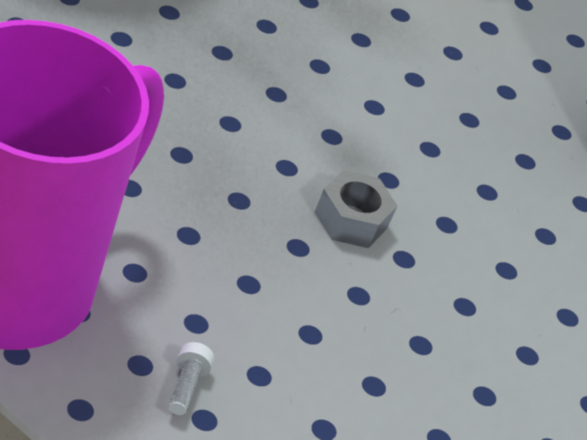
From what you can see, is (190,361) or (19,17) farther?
(19,17)

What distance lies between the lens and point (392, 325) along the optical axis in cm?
82.2

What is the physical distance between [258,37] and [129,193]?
14.8cm

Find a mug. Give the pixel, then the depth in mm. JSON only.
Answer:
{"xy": [58, 196], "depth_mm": 688}

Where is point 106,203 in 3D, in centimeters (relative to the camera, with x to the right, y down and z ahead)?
(-7.5, -0.7, 71.0)

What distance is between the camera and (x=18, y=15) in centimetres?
90.0

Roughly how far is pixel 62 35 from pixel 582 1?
0.416 metres

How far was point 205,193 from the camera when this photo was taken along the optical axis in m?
0.848

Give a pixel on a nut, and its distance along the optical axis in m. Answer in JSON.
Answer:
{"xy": [360, 198], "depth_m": 0.865}

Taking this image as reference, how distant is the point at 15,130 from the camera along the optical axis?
766mm

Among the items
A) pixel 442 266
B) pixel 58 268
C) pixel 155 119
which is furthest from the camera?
pixel 442 266

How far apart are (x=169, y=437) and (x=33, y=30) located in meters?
0.178

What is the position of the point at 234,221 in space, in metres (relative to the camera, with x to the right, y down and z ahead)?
(-0.028, 0.001, 0.841)

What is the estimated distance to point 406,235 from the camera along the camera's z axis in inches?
34.11

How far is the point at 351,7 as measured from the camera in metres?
0.980

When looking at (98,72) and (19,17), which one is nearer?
(98,72)

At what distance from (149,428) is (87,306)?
62 millimetres

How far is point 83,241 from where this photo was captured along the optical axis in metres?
0.717

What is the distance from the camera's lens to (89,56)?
28.86 inches
